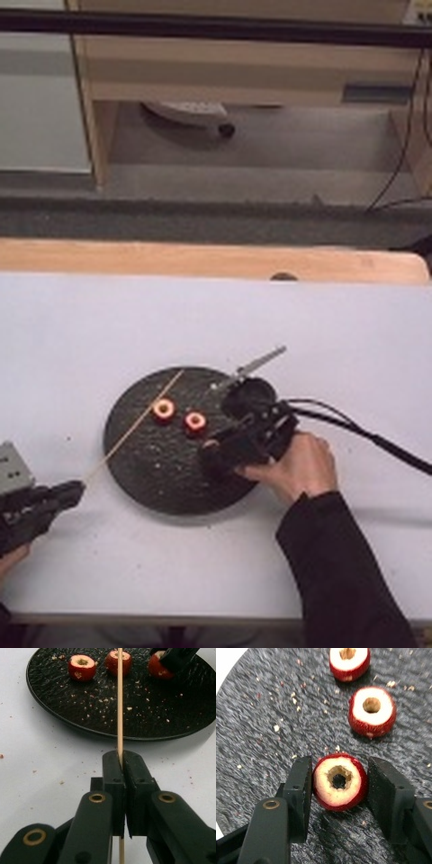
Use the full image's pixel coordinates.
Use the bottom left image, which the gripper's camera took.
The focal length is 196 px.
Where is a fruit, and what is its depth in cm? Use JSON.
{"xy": [83, 667], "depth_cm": 20.0}
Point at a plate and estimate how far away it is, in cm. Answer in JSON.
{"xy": [134, 711], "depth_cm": 18.9}
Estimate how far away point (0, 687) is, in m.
0.213
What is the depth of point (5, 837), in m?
0.123
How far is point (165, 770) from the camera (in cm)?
16.2
